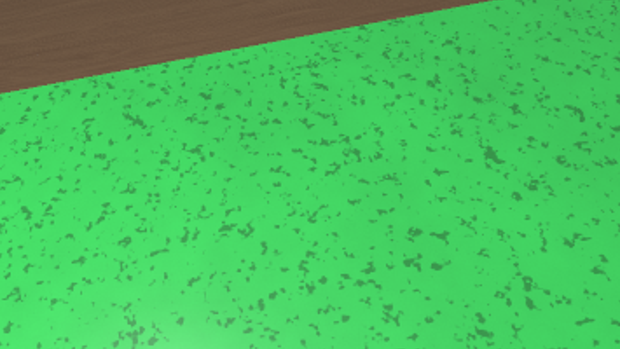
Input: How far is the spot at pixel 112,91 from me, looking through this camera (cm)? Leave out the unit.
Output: 25.7
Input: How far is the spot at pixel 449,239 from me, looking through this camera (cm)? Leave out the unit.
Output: 22.2
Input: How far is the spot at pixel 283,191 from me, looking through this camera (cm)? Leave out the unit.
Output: 23.0
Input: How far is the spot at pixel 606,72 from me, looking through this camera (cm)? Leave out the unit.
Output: 28.6
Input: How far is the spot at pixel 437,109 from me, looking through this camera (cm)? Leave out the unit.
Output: 26.4
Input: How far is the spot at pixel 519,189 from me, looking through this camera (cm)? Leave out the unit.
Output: 24.0
